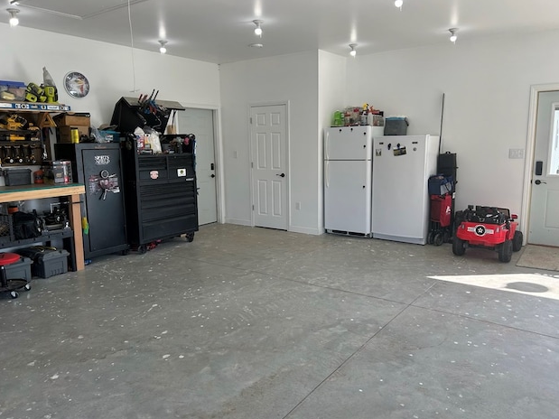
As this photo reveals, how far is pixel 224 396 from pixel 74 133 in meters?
3.71

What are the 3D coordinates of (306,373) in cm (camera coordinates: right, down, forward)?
(17, 103, 271)

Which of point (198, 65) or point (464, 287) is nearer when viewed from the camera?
point (464, 287)

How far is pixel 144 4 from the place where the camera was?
415cm

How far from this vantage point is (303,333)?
10.7ft

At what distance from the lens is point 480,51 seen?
5735 mm

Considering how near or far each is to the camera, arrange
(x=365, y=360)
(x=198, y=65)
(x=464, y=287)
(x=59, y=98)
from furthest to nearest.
(x=198, y=65), (x=59, y=98), (x=464, y=287), (x=365, y=360)

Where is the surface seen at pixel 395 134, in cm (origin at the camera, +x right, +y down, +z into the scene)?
(165, -108, 617)

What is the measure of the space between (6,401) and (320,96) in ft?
17.0

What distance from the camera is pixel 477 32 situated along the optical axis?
17.6ft

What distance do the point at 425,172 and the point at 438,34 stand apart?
1732 millimetres

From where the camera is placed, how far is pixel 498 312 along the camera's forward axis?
140 inches

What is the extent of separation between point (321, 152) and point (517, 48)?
2.86 meters

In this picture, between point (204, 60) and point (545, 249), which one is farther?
point (204, 60)

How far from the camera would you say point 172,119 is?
6547 mm

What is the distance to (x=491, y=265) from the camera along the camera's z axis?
4.90 meters

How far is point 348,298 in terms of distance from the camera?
3.95 m

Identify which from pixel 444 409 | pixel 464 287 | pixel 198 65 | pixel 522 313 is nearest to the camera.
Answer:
pixel 444 409

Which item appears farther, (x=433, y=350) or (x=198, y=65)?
(x=198, y=65)

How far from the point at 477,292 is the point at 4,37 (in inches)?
221

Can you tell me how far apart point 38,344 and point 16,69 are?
331 centimetres

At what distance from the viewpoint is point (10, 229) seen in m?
4.39

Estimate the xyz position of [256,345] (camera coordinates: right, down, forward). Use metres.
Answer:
(-0.17, 0.97, 3.09)
